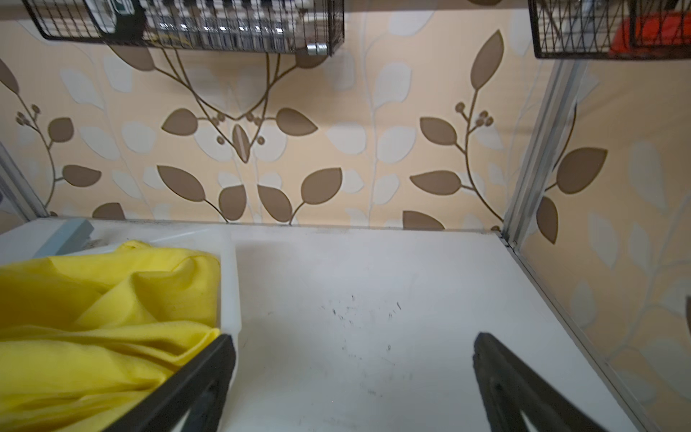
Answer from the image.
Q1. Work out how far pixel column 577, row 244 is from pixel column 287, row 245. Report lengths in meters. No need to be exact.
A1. The estimated distance from pixel column 287, row 245 to pixel column 577, row 244 is 0.51m.

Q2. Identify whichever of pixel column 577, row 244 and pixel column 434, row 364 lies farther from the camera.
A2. Comparing how far pixel column 577, row 244 and pixel column 434, row 364 are from the camera, the farther is pixel column 577, row 244.

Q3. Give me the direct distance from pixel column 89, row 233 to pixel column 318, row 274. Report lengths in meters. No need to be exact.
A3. Pixel column 89, row 233 and pixel column 318, row 274 are 0.44m apart.

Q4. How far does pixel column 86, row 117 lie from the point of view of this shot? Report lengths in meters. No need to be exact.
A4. In this image, the depth of pixel column 86, row 117 is roughly 0.51m.

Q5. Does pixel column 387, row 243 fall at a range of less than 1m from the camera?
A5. Yes

